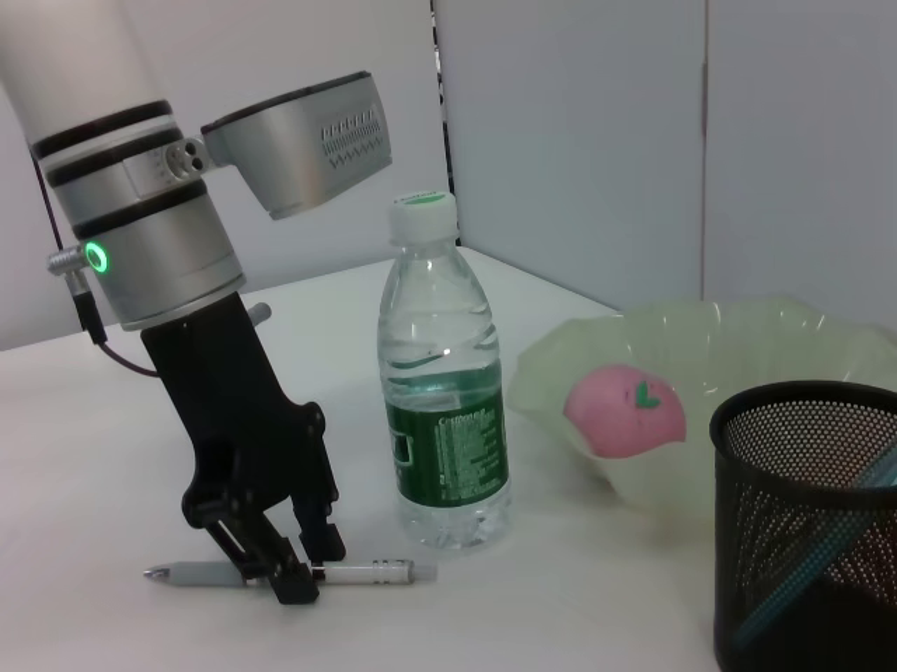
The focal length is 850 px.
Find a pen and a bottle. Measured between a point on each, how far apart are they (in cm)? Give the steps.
Pen: pixel (384, 573), depth ≈ 41.5 cm
Bottle: pixel (437, 339), depth ≈ 39.3 cm
Offset across the image ≈ 11.7 cm
Depth offset = 41.5 − 39.3 = 2.2 cm
Total distance = √(offset across the image² + depth offset²) = √(11.7² + 2.2²) = 11.9 cm
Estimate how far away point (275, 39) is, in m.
0.837
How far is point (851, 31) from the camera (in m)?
0.466
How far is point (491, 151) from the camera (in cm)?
86.9
